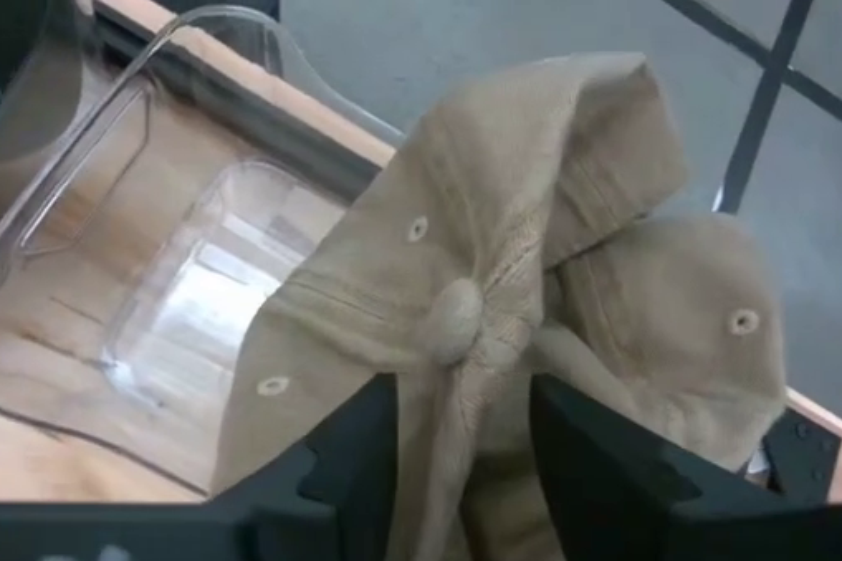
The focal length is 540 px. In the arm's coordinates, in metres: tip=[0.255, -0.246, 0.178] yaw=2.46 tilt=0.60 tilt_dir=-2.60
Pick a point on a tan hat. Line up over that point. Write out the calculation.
Tan hat: at (664, 345)
Going straight down, the gripper lands at: (351, 399)
Error right in the picture: about 0.070 m
Error up in the picture: about 0.015 m
Picture right, in the arm's axes = (cos(yaw), sin(yaw)) = (cos(2.46), sin(2.46)) = (-0.777, 0.630)
Picture up, in the arm's axes = (-sin(yaw), cos(yaw)) = (-0.630, -0.777)
Move = error right * picture right + error up * picture up = 0.070 * (-0.777, 0.630) + 0.015 * (-0.630, -0.777) = (-0.064, 0.032) m
Goal = tip + move = (0.255, -0.246) + (-0.064, 0.032) = (0.191, -0.214) m
Distance to move = sqrt((-0.064)^2 + 0.032^2) = 0.072 m
Lined up before moving (within 0.02 m)? 0.072 >= 0.02, so no
